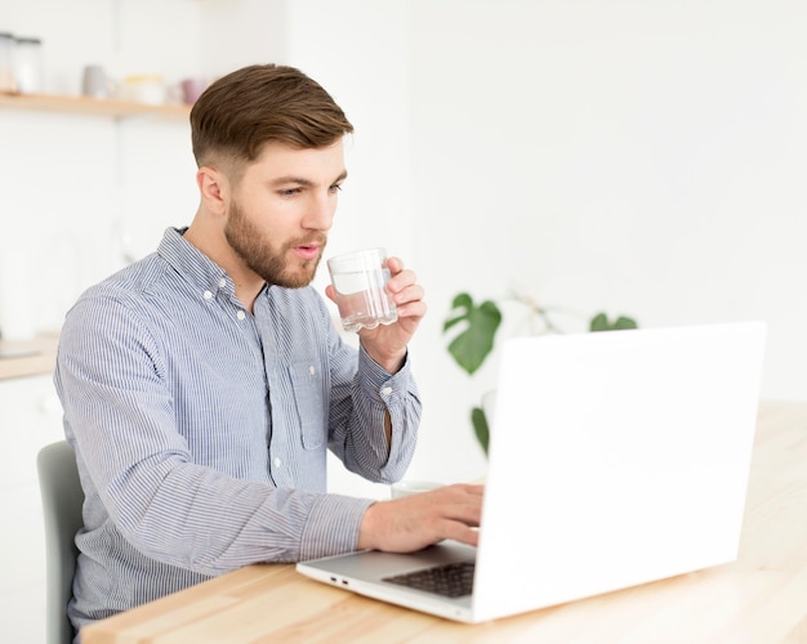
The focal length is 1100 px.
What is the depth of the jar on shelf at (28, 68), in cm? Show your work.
Opposite edges: (27, 36), (28, 93)
True span ≈ 16.3 cm
Apparent span = √((28 − 27)² + (93 − 36)²) = 57 px
Distance = focal length × true span ÷ apparent span = 1100 × 16.3 ÷ 57 = 314.6 cm
